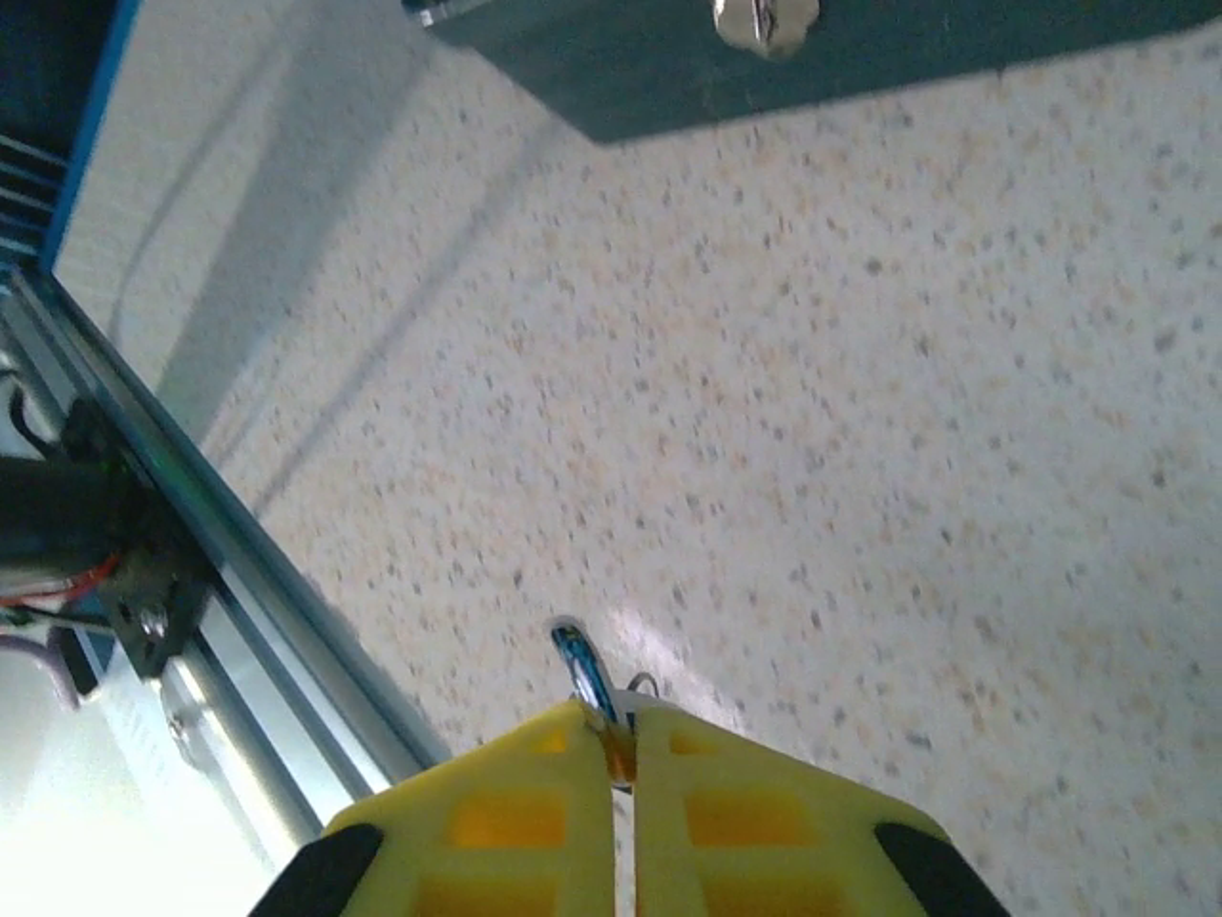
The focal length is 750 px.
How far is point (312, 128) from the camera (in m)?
0.347
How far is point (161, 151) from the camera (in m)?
0.447
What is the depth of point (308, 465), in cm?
31.5
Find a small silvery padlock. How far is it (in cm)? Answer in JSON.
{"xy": [770, 33], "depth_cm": 16.1}
